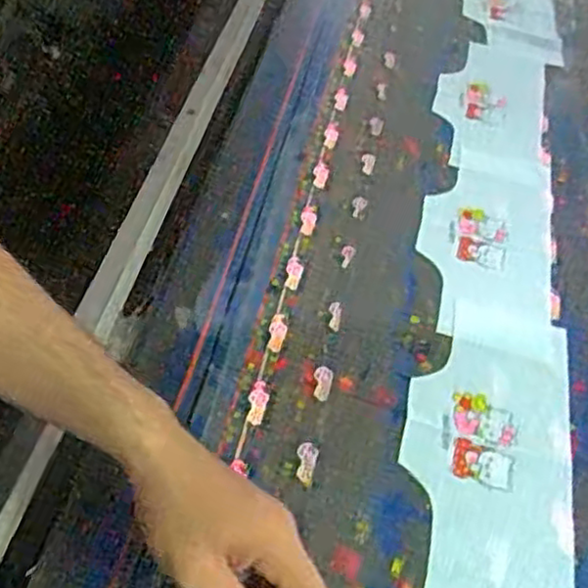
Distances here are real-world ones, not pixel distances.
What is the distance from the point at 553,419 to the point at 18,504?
1.460 ft

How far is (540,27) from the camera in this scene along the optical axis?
1097mm

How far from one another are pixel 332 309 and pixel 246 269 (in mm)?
96

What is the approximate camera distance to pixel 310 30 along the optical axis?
1.055 metres

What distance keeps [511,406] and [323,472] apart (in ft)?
0.595

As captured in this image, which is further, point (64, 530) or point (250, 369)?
point (250, 369)

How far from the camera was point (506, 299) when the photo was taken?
71.5cm

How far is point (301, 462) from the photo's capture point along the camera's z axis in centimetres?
57.7

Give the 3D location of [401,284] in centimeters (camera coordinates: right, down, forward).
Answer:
(10.7, -1.1, 71.2)

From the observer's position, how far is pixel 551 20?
1109mm

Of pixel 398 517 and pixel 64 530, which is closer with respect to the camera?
pixel 64 530

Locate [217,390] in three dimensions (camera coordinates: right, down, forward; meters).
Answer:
(-0.068, 0.085, 0.608)

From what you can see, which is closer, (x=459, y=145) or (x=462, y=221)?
(x=462, y=221)

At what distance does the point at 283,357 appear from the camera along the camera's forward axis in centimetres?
63.6

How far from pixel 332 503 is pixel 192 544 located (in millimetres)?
185

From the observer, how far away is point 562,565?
0.555m

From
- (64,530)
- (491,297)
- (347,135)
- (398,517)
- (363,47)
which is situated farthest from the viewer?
(363,47)

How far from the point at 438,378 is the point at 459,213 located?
227mm

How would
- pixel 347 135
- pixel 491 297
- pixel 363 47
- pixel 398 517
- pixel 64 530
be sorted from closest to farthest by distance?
pixel 64 530 → pixel 398 517 → pixel 491 297 → pixel 347 135 → pixel 363 47

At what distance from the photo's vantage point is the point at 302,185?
2.592 ft

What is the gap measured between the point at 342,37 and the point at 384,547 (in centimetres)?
74.7

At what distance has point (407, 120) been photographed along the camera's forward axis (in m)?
0.895

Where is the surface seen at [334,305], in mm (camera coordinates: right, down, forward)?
(38, 11, 684)
